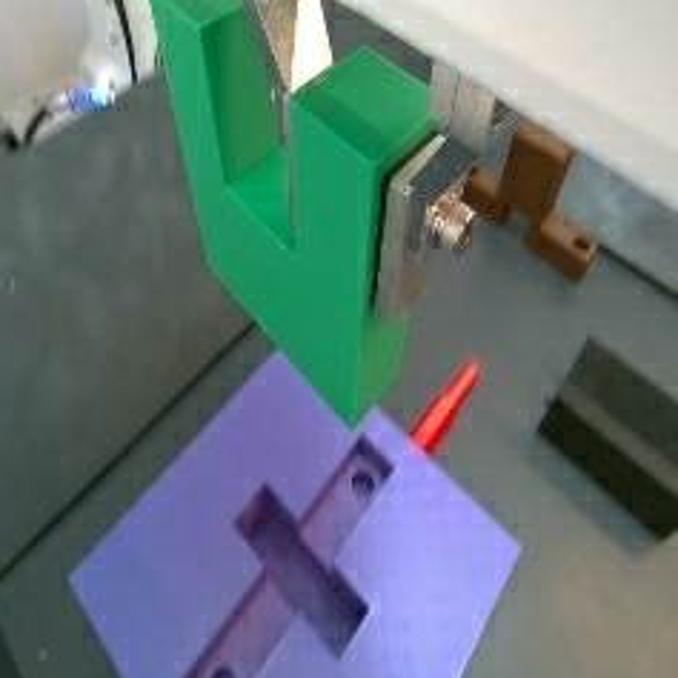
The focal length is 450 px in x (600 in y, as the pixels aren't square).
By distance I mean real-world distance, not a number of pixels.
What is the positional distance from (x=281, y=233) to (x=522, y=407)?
0.360m

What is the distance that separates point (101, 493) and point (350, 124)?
0.376 metres

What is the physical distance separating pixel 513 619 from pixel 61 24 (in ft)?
2.642

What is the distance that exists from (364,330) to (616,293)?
495 millimetres

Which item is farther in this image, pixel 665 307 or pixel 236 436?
pixel 665 307

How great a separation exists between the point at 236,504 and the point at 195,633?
70 millimetres

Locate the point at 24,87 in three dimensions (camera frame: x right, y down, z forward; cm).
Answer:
(-46.4, -27.9, 64.3)

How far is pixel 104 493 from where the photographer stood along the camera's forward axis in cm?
38.9

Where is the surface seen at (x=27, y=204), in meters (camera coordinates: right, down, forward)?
(-0.257, -0.083, 0.359)

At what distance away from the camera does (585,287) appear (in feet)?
1.737

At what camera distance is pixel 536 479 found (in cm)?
41.1

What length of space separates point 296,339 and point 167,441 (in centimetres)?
28.4

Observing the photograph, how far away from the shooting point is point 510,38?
0.068 m

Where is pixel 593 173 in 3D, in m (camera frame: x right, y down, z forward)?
(0.315, -0.154, 0.560)

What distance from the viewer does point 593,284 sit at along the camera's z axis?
533 mm

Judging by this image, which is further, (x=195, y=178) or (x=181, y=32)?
(x=195, y=178)

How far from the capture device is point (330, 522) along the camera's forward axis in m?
0.351

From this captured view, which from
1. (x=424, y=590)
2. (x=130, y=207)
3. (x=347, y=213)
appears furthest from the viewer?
(x=130, y=207)

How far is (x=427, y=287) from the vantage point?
20.56 inches

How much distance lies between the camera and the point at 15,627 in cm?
33.5

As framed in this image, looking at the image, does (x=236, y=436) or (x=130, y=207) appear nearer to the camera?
(x=236, y=436)

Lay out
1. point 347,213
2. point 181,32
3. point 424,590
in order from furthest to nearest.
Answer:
1. point 424,590
2. point 181,32
3. point 347,213

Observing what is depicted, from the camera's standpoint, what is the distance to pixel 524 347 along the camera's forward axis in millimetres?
484
